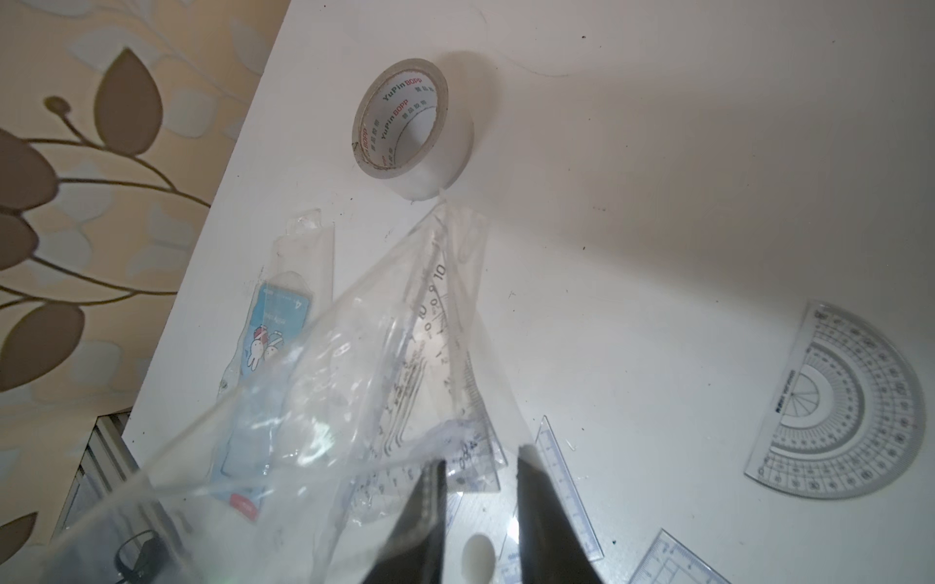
How far should the hand move laterally to line up with the tape roll?
[A] 0.061 meters to the right
[B] 0.061 meters to the left
Answer:
B
Please estimate how far the tape roll lies ahead of the gripper tips along its pointing axis.
[A] 0.413 meters
[B] 0.281 meters
Answer:
B
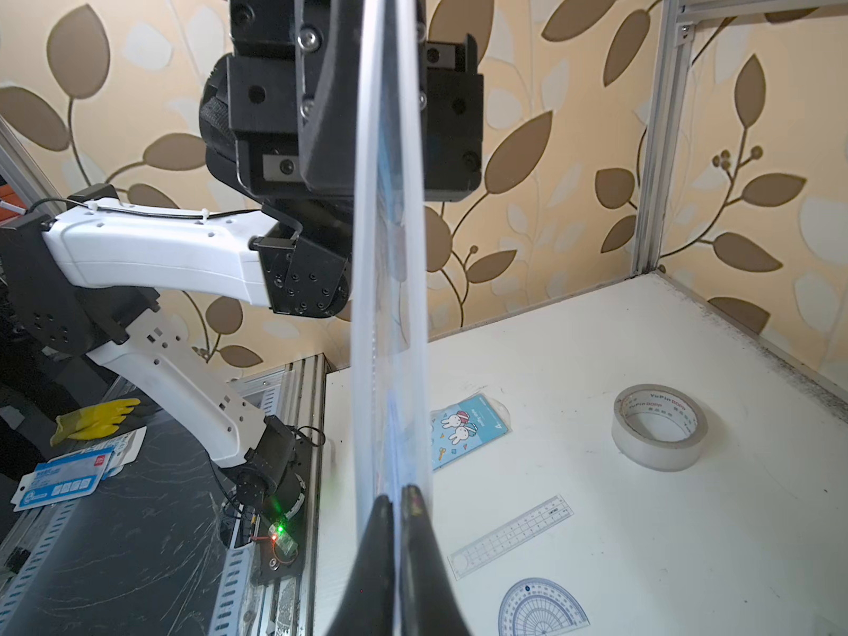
How far should the hand move laterally to line up with the ruler located at column 551, row 511?
[A] 0.198 meters to the left
[B] 0.198 meters to the right
Answer:
B
Please estimate how far the ruler located at column 551, row 511 lies ahead of the gripper tips along its pointing axis.
[A] 0.864 meters
[B] 0.230 meters
[C] 0.446 meters
Answer:
B
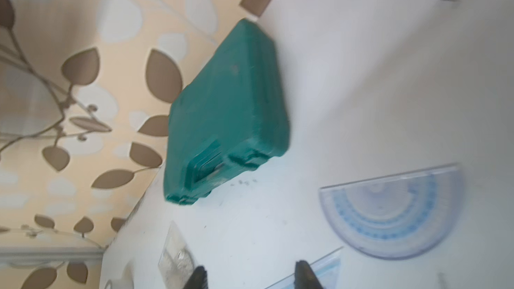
How far should the hand move laterally to line up with the green case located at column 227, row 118?
[A] 0.025 meters to the left
[B] 0.025 meters to the right
Answer:
A
Please estimate how far the green case lies ahead of the gripper tips along its pointing axis.
[A] 0.116 meters
[B] 0.397 meters
[C] 0.215 meters
[D] 0.734 meters
Answer:
C
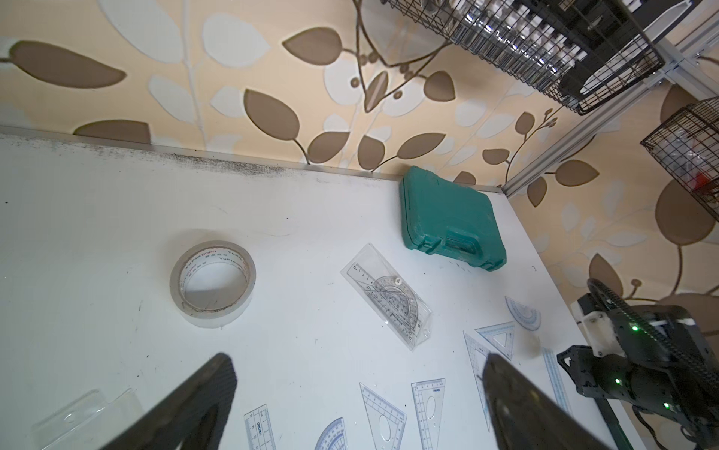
How far should the hand move laterally to line up with the tape roll?
[A] 0.208 meters to the left
[B] 0.208 meters to the right
Answer:
A
Please estimate how far the tape roll lies ahead of the gripper tips along its pointing axis.
[A] 0.230 meters
[B] 0.461 meters
[C] 0.325 meters
[D] 0.162 meters
Answer:
A
